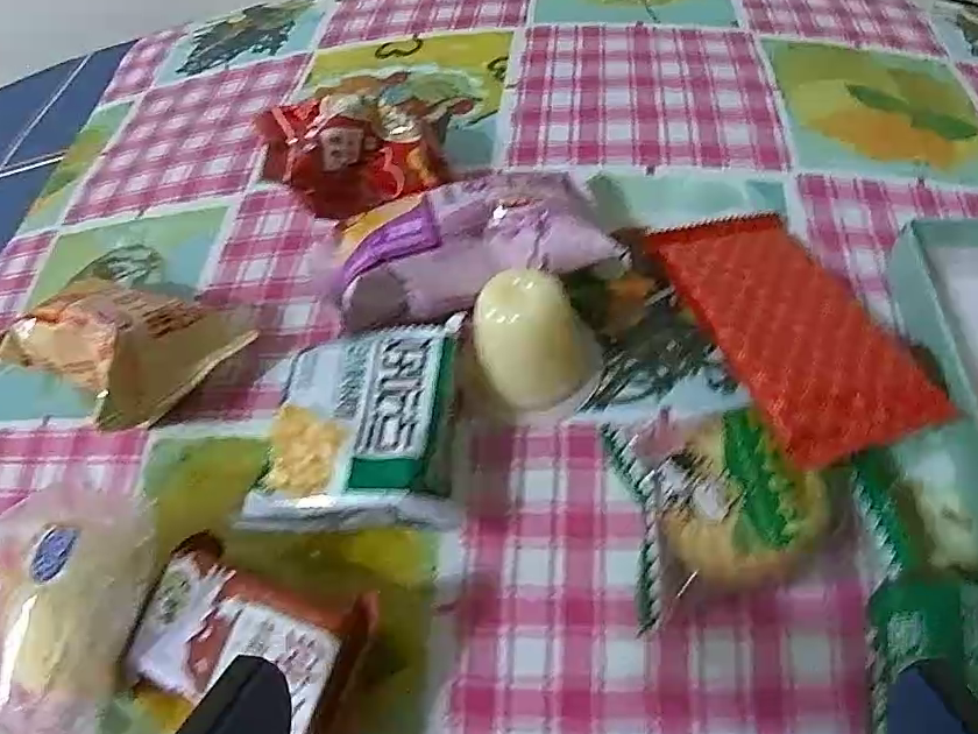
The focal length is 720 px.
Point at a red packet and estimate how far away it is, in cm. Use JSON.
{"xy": [806, 347], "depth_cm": 20.6}
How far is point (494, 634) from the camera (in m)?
0.19
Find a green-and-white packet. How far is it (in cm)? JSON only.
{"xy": [374, 427], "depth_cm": 19.8}
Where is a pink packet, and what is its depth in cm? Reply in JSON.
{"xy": [472, 234], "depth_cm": 22.3}
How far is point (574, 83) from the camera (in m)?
0.31
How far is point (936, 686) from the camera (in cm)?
9.3
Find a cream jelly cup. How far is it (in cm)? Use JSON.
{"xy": [525, 334], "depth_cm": 20.7}
